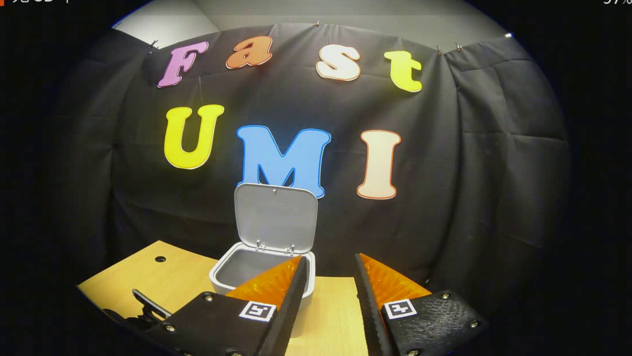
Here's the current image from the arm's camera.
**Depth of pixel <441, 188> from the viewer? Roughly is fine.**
Depth: 0.64 meters.

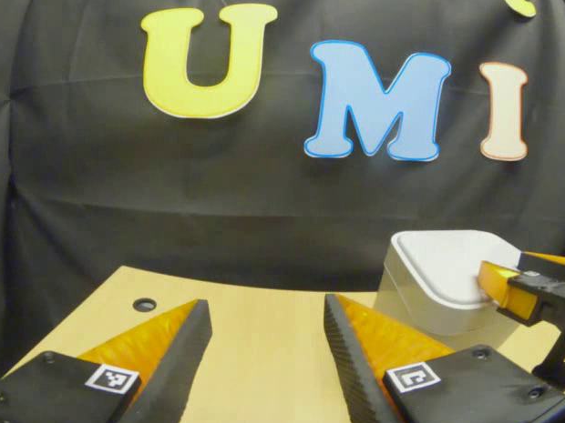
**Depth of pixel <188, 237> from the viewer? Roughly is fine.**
Depth: 0.78 meters.

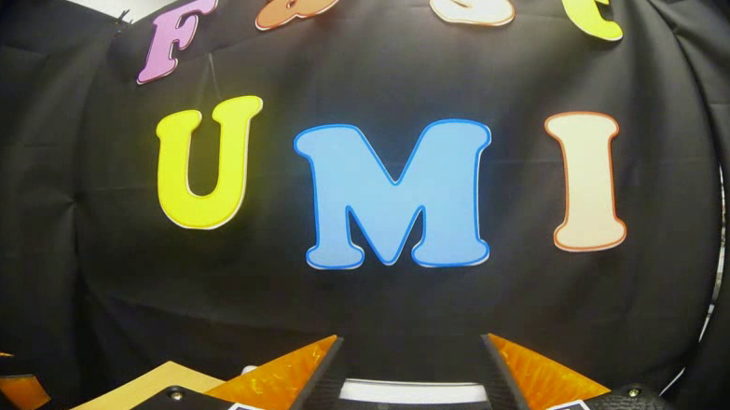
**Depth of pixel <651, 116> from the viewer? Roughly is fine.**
Depth: 0.38 meters.

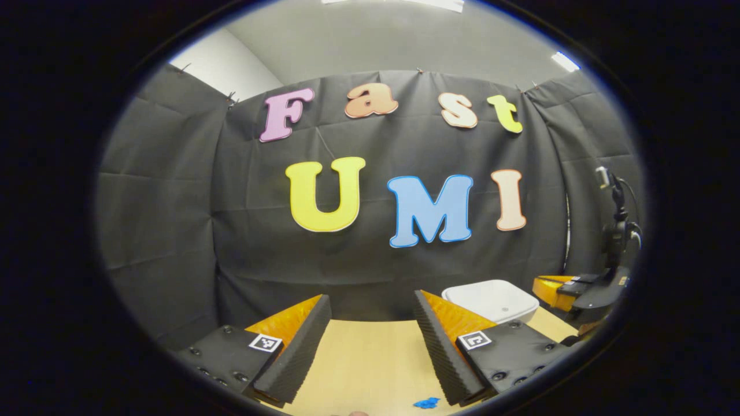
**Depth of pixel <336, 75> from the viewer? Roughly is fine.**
Depth: 0.84 meters.

